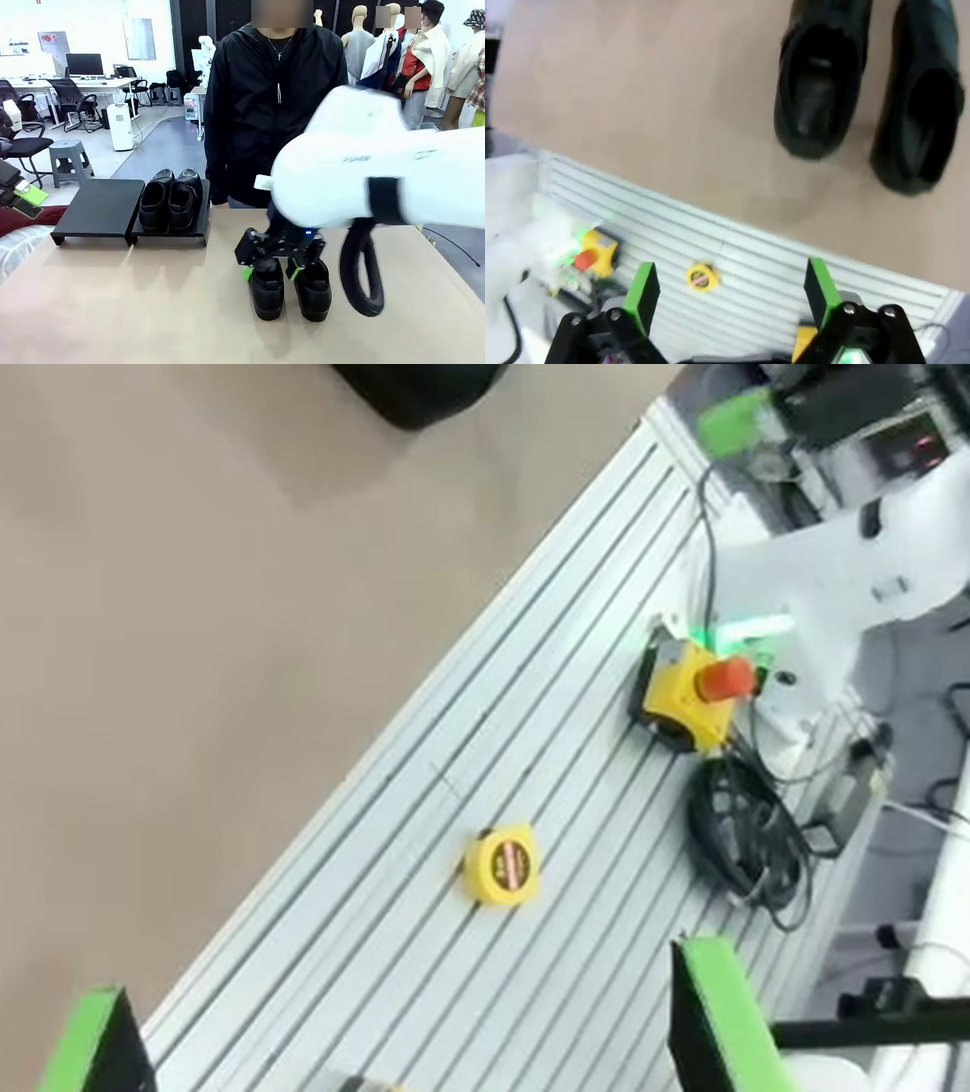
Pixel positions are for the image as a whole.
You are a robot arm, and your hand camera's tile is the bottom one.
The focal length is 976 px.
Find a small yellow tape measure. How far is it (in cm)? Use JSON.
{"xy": [502, 866], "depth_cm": 72.7}
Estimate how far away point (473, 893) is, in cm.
72.9
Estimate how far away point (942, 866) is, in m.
0.996
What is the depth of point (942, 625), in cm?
297.7
